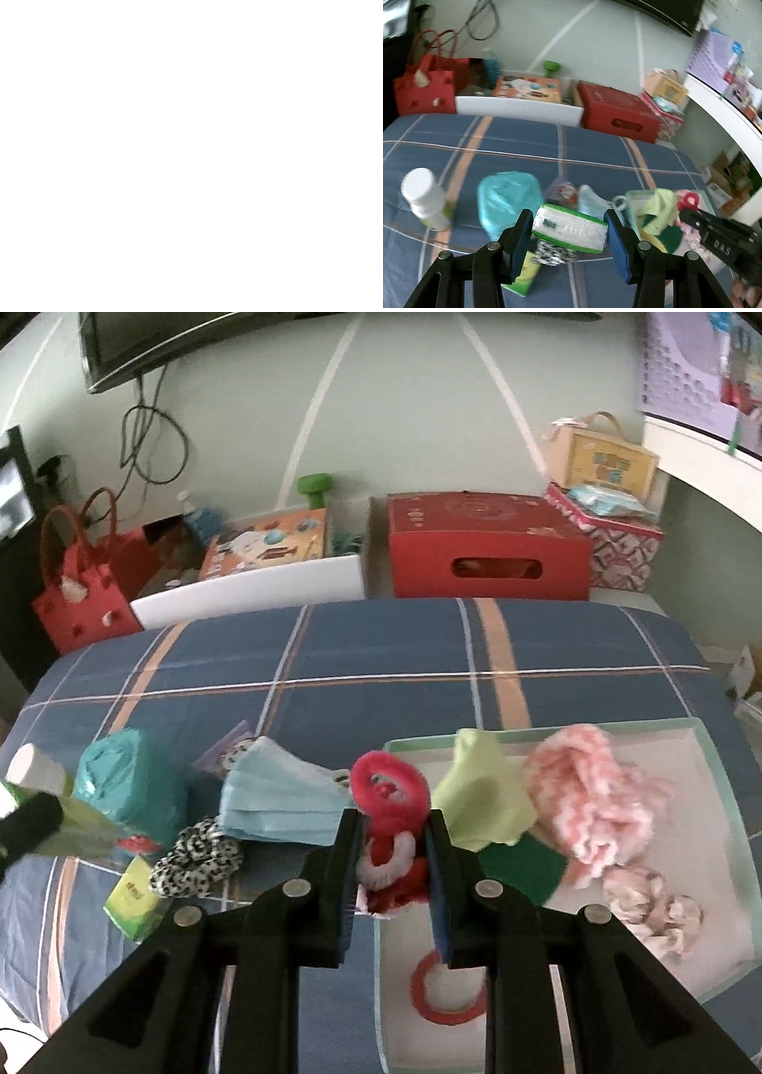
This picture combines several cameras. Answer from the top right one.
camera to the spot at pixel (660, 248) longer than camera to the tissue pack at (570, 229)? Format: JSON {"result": true}
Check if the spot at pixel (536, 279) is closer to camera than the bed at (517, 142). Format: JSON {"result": true}
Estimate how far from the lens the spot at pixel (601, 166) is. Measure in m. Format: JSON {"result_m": 0.40}
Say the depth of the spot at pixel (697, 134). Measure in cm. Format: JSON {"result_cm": 108}
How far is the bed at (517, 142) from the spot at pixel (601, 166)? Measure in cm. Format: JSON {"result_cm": 20}
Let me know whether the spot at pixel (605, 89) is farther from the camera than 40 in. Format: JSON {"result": false}
